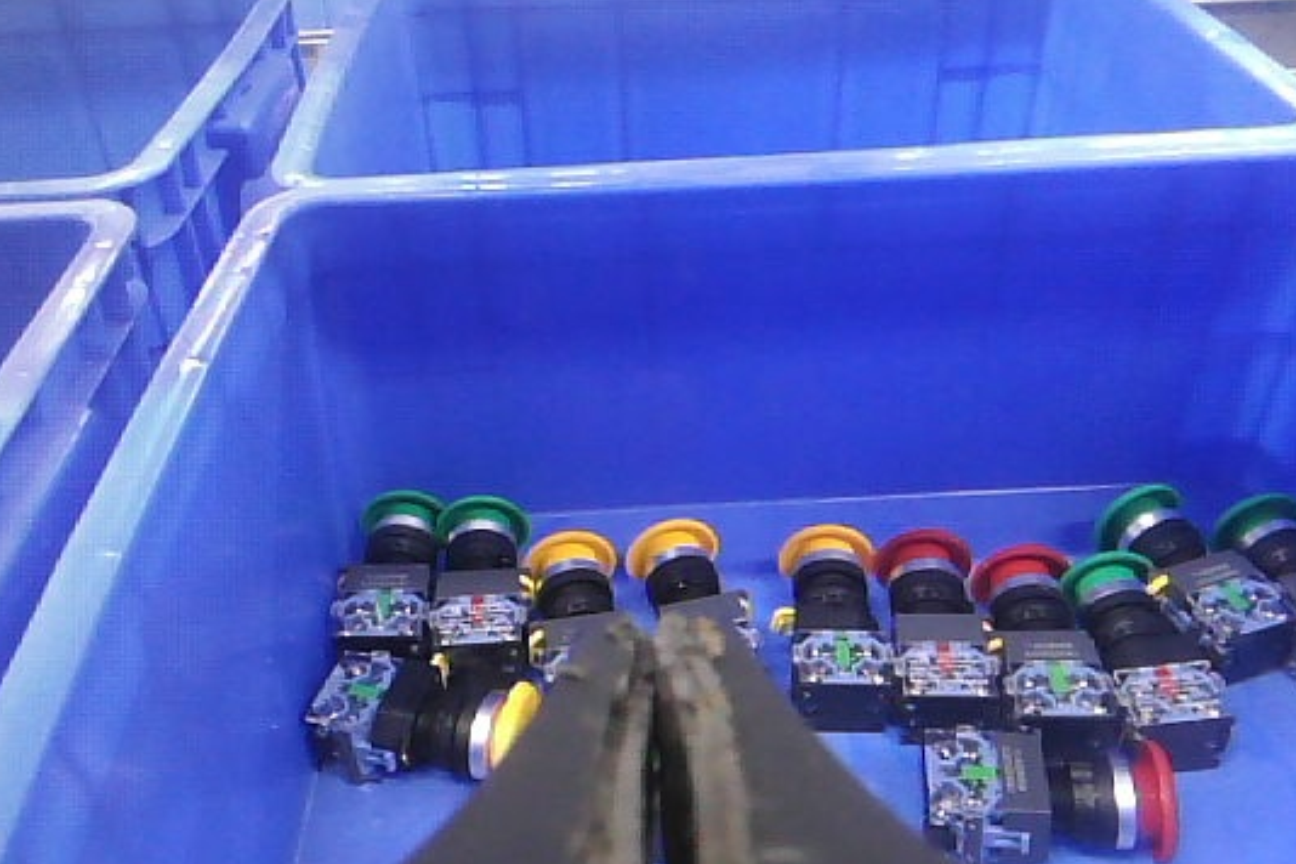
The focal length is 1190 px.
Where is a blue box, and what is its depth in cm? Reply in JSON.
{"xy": [1013, 49], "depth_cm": 73.2}
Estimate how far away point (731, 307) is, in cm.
47.2
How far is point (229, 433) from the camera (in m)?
0.364
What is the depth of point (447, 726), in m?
0.406
